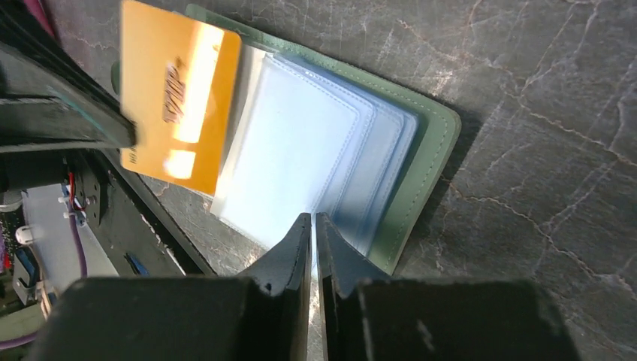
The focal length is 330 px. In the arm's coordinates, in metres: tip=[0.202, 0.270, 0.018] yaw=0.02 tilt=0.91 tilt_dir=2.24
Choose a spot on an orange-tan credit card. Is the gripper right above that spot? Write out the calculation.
Orange-tan credit card: pixel (179, 53)
Where the gripper would land: (329, 212)
Gap right in the image: about -0.056 m
Gap up in the image: about 0.074 m
Image right, in the arm's axes = (cos(yaw), sin(yaw)) = (cos(0.02), sin(0.02)) = (1.000, 0.020)
Image up, in the arm's axes = (-sin(yaw), cos(yaw)) = (-0.020, 1.000)
Move = gap right * image right + gap up * image up = -0.056 * (1.000, 0.020) + 0.074 * (-0.020, 1.000) = (-0.057, 0.073) m
Target = tip + move = (0.202, 0.270) + (-0.057, 0.073) = (0.145, 0.343) m
Length of the move = sqrt((-0.057)^2 + 0.073^2) = 0.093 m
Lined up (within 0.02 m)? 0.093 >= 0.02, so no
